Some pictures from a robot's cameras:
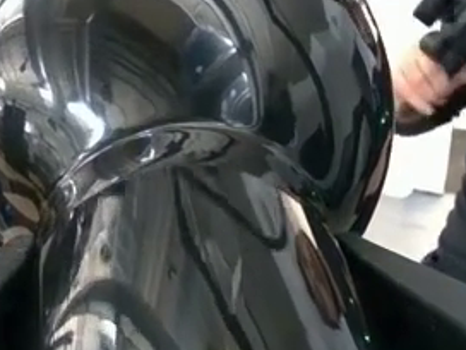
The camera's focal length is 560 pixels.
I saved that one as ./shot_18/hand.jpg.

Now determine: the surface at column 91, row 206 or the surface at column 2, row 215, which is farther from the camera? The surface at column 2, row 215.
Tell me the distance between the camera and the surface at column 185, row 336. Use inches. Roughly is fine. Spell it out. Three inches.
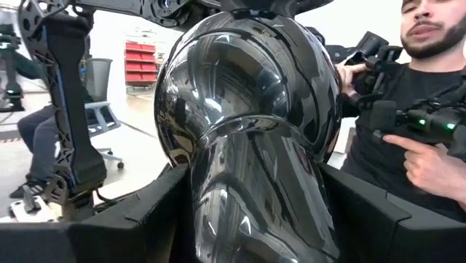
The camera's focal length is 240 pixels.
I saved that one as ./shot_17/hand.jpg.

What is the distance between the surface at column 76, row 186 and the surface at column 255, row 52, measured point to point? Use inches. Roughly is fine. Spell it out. Seventeen inches.
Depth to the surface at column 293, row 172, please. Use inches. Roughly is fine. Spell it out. Three inches.
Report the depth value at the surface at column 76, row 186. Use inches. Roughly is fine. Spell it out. Sixteen inches.
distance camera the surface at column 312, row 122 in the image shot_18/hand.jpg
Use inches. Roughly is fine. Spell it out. Four inches.
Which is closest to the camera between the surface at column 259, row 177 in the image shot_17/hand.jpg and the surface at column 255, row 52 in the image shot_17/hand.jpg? The surface at column 259, row 177 in the image shot_17/hand.jpg.
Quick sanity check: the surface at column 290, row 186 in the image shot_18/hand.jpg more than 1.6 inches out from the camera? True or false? True.
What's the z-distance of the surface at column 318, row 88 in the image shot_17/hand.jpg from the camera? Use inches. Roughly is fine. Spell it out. Four inches.
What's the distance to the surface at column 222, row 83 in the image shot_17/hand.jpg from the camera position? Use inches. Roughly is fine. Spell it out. Four inches.
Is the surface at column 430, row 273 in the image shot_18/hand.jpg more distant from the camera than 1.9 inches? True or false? True.
